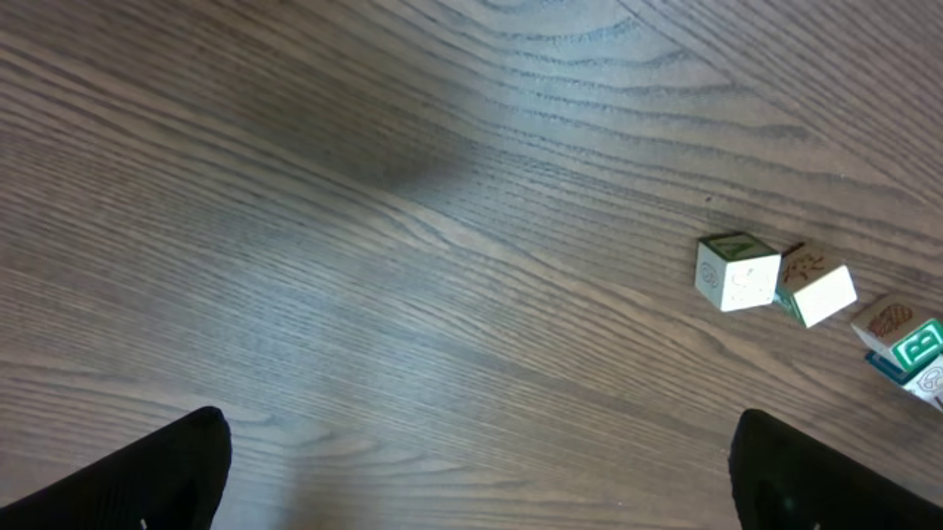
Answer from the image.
Would a 13 centimeters advance of the TCP along its approach vector fall short of the small wooden block @ (x=895, y=329)?
Answer:
yes
does the gripper need to shift right to line up with the small wooden block @ (x=895, y=329)
Answer:
yes
